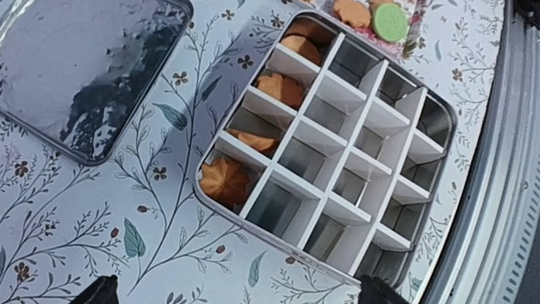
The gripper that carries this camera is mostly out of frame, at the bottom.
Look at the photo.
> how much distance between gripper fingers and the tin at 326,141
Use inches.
7 in
